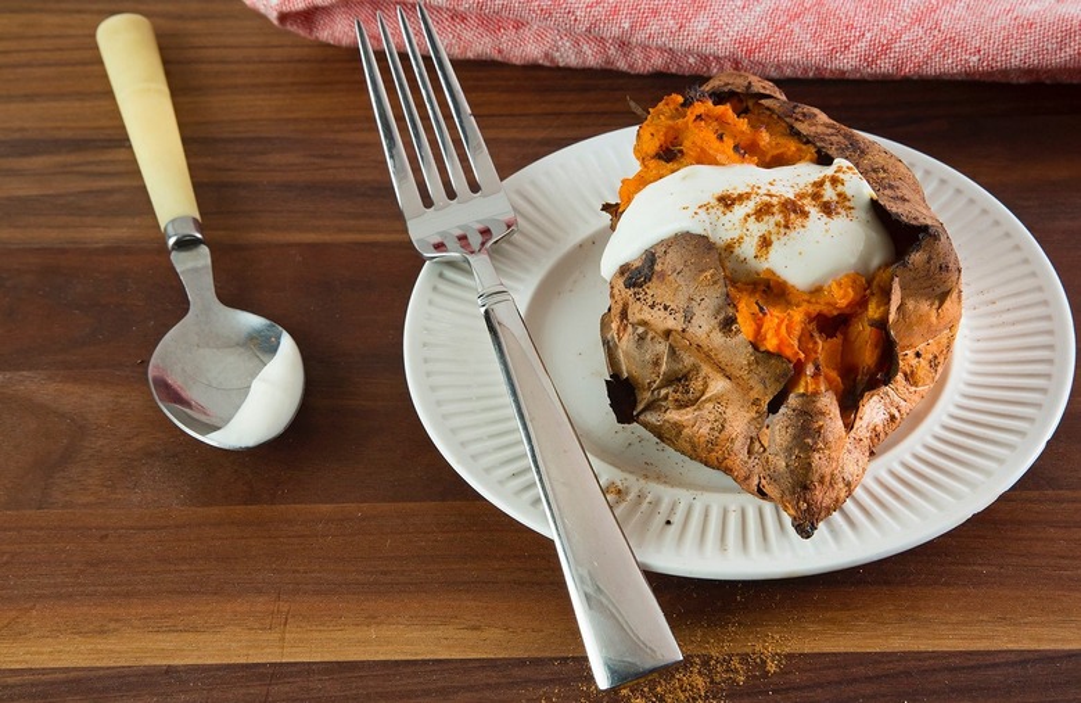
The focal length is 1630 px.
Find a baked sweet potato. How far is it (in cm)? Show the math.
Position in the image: (725, 340)
Edges: (737, 74), (808, 535)
Size in pixels = √((808 - 737)² + (535 - 74)²) = 466 px
True size ≈ 12.0 cm
Depth = focal length × true size / size in pixels = 1630 × 12.0 / 466 = 42.0 cm
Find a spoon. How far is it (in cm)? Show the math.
Position in the image: (209, 339)
Edges: (118, 18), (247, 447)
Size in pixels = √((247 - 118)² + (447 - 18)²) = 448 px
True size ≈ 13.5 cm
Depth = focal length × true size / size in pixels = 1630 × 13.5 / 448 = 49.1 cm
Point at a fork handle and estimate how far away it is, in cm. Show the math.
Position in the image: (578, 506)
Edges: (478, 257), (640, 673)
Size in pixels = √((640 - 478)² + (673 - 257)²) = 446 px
True size ≈ 11.2 cm
Depth = focal length × true size / size in pixels = 1630 × 11.2 / 446 = 40.9 cm
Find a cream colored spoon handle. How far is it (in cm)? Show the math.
Position in the image: (147, 114)
Edges: (119, 17), (178, 217)
Size in pixels = √((178 - 119)² + (217 - 17)²) = 209 px
True size ≈ 7.1 cm
Depth = focal length × true size / size in pixels = 1630 × 7.1 / 209 = 55.4 cm
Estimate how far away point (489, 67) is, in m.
0.606
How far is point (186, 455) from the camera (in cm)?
47.5
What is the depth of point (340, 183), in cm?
56.1
